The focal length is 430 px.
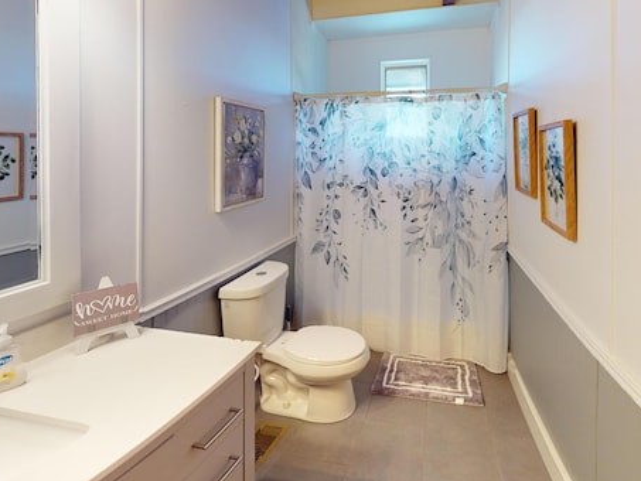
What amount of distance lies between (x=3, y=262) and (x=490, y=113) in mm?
2509

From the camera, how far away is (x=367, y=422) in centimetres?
225

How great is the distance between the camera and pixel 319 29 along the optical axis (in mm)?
3461

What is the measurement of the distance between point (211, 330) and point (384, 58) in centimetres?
267

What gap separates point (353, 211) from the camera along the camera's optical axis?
2.98m

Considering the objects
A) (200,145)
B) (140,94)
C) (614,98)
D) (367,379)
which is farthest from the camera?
(367,379)

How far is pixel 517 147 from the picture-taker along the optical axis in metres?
2.17

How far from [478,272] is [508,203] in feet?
1.61

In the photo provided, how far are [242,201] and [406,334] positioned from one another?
4.83 feet

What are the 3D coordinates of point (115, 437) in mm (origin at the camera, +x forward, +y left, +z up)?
(918, 405, -396)

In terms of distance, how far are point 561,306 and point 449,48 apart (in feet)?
8.54

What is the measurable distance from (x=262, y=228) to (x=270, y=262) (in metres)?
0.23

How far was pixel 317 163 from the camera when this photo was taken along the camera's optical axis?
3016 millimetres

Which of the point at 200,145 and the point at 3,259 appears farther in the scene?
the point at 200,145

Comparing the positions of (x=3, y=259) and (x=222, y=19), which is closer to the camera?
(x=3, y=259)

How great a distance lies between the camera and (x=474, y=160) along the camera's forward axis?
267cm

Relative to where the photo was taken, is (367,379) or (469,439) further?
(367,379)

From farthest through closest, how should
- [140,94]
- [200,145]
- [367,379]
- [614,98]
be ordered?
[367,379] → [200,145] → [140,94] → [614,98]

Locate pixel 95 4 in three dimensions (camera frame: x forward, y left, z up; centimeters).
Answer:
(142, 68, 73)

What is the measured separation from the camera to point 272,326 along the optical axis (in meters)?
2.32

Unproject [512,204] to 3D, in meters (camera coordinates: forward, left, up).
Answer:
(2.49, -1.17, 0.22)

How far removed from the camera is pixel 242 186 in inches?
91.9

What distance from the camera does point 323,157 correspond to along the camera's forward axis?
3.00 meters
